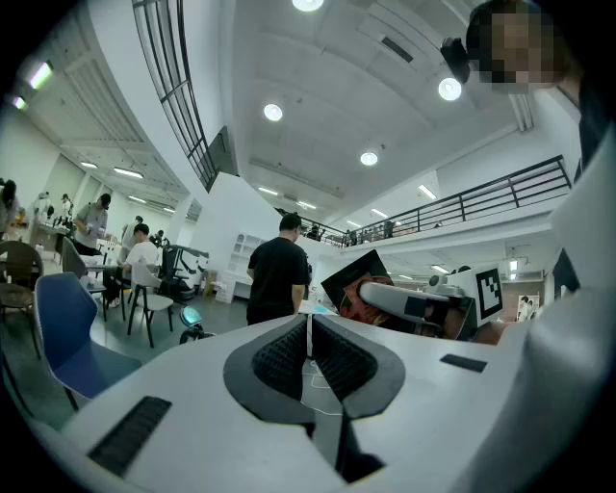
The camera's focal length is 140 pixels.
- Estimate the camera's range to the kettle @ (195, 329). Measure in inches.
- around 17.3 inches
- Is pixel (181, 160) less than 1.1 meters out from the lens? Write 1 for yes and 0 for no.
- 0
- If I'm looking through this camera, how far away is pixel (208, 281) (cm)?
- around 337.8 centimeters
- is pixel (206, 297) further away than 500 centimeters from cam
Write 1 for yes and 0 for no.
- 0
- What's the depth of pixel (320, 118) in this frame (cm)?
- around 435.6 centimeters
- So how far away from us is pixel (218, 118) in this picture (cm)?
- around 314.1 centimeters
